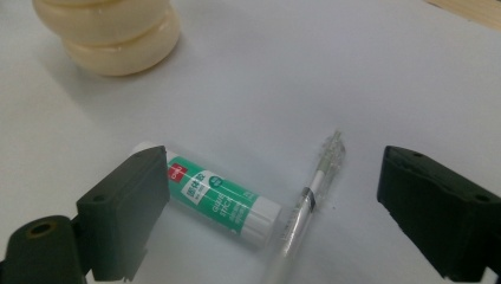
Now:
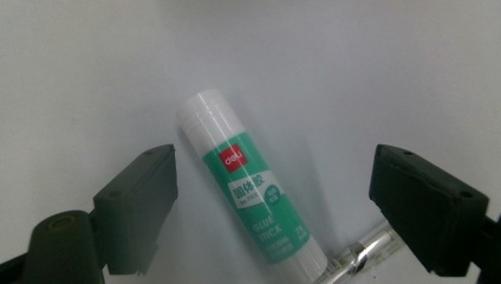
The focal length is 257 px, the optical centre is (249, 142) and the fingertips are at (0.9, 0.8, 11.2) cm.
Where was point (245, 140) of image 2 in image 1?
[180, 159]
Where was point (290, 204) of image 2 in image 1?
[232, 183]
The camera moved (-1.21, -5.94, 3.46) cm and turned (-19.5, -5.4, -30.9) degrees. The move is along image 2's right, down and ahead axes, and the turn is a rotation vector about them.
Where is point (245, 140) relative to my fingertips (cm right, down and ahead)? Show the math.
Match in image 1: (180, 159)
Lens distortion: small
Corrected for the turn = (180, 159) rotated by (19.5, 5.4, 30.9) degrees = (226, 41)
Disparity in y = 41 - 140 = -99 px
Pixels from centre = 41 - 142 = -101 px
Depth = (focal length * move down - pixels from centre * move ahead) / disparity = (257 * (-5.94) - (-101) * 3.46) / (-99) = (-1526.58 - (-349.46)) / (-99) = -1177.12 / (-99) = 11.9 cm
Right of the camera = (x - centre x) * depth / focal length = (245 - 249) * 11.9 / 257 = -0.2 cm
Down from the camera = (y - centre y) * depth / focal length = (140 - 142) * 11.9 / 257 = -0.1 cm
From the fingertips = (right, down, depth) - fingertips = (-0.2, -0.1, 11.9) - (0.9, 0.8, 11.2) = (-1.1, -0.9, 0.7) cm
Between the fingers? maybe
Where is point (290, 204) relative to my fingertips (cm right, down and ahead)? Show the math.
Match in image 1: (232, 183)
Lens distortion: small
Corrected for the turn = (232, 183) rotated by (19.5, 5.4, 30.9) degrees = (260, 91)
Disparity in y = 91 - 204 = -113 px
Pixels from centre = 91 - 142 = -51 px
Depth = (focal length * move down - pixels from centre * move ahead) / disparity = (257 * (-5.94) - (-51) * 3.46) / (-113) = (-1526.58 - (-176.46)) / (-113) = -1350.12 / (-113) = 11.9 cm
Right of the camera = (x - centre x) * depth / focal length = (290 - 249) * 11.9 / 257 = 1.9 cm
Down from the camera = (y - centre y) * depth / focal length = (204 - 142) * 11.9 / 257 = 2.9 cm
From the fingertips = (right, down, depth) - fingertips = (1.9, 2.9, 11.9) - (0.9, 0.8, 11.2) = (1.0, 2.1, 0.7) cm
Between the fingers? no
